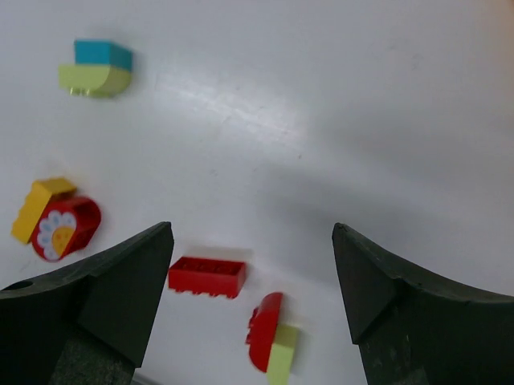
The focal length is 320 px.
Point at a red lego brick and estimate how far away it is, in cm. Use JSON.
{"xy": [198, 276], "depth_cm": 27.0}
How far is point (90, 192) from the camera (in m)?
0.308
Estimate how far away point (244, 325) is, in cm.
30.6
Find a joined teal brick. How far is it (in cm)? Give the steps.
Location: (104, 52)
Edges: (102, 64), (105, 40)
Apparent size = √((105 - 102)² + (64 - 40)²) = 24 px
True size ≈ 1.9 cm
Distance from the camera = focal length × true size / apparent size = 320 × 1.9 / 24 = 25.3 cm
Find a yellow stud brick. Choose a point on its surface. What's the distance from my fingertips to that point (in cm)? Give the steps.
Where the fingertips would meet: pixel (251, 230), depth ≈ 14.9 cm
Yellow stud brick: pixel (56, 188), depth ≈ 28.9 cm
Forward = object depth - fingertip depth = 28.9 - 14.9 = 14.0 cm
Right of the fingertips ≈ -18.6 cm
Down from the fingertips ≈ -2.0 cm
Straight-line distance = √(forward² + right² + down²) = √(14.0² + (-18.6)² + (-2.0)²) = 23.4 cm
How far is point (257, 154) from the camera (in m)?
0.274
